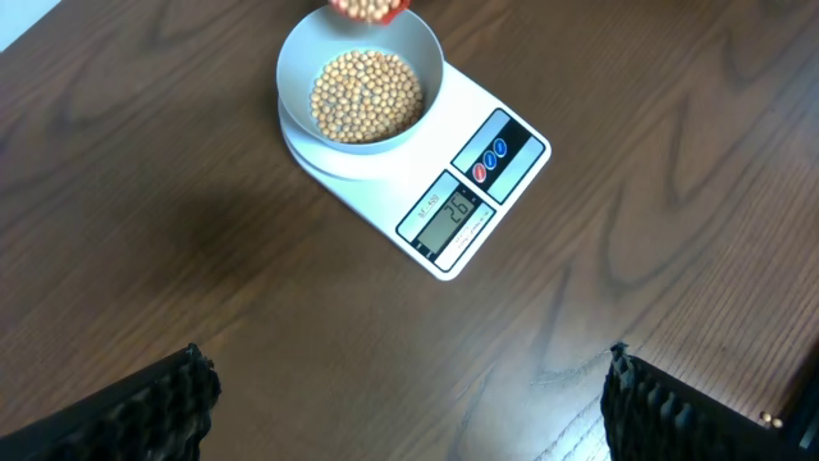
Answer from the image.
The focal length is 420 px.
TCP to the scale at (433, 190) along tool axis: 251 mm
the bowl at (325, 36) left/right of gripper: left
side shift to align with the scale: right by 18 mm
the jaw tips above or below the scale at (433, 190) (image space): below
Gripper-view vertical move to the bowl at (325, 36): up
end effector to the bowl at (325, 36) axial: 285 mm
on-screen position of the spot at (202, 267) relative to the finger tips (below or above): above
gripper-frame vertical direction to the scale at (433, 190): down
